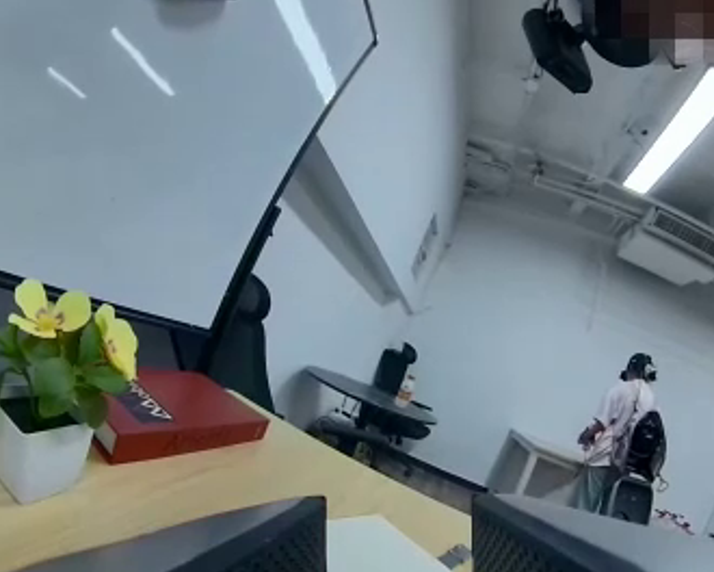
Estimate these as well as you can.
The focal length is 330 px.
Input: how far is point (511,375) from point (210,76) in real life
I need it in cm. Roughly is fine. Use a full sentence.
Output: Taking depth into account, point (210,76) and point (511,375) are 330 cm apart.
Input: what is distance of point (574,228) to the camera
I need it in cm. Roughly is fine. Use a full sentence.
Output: Point (574,228) is at a depth of 320 cm.
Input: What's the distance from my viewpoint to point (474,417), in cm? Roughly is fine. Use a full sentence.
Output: The range from the camera to point (474,417) is 296 cm.
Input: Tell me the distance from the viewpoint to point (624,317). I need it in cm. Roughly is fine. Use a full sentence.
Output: Relative to the camera, point (624,317) sits at a depth of 278 cm.
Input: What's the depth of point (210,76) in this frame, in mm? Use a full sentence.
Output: In this image, the depth of point (210,76) is roughly 498 mm.
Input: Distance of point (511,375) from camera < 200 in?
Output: yes
